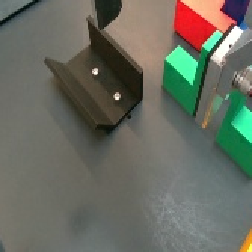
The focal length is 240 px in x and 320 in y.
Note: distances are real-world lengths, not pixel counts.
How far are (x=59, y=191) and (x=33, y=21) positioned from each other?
259mm

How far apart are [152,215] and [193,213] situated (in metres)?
0.050

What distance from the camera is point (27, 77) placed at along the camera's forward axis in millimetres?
383

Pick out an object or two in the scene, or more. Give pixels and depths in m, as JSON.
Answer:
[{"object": "green block", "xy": [249, 133], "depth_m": 0.277}, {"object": "board", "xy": [204, 9], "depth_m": 0.357}]

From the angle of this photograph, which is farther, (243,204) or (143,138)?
(143,138)

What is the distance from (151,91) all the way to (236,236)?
18.7 cm

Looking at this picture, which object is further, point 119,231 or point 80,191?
point 80,191

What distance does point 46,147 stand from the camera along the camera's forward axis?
1.089ft

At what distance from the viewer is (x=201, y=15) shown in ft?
1.154

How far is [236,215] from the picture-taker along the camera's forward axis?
11.18 inches

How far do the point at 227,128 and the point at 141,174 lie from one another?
11.9 cm

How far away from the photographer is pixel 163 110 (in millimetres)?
348

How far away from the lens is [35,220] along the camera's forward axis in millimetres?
293

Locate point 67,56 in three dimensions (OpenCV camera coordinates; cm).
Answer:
(-9.9, -8.8, 39.8)

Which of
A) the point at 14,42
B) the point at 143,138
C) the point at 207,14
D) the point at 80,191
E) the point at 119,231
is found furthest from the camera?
the point at 14,42

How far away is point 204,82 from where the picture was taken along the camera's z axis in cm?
12.5

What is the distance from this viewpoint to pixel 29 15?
444 mm

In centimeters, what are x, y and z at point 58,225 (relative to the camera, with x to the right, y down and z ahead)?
(-8.0, 8.8, 28.9)
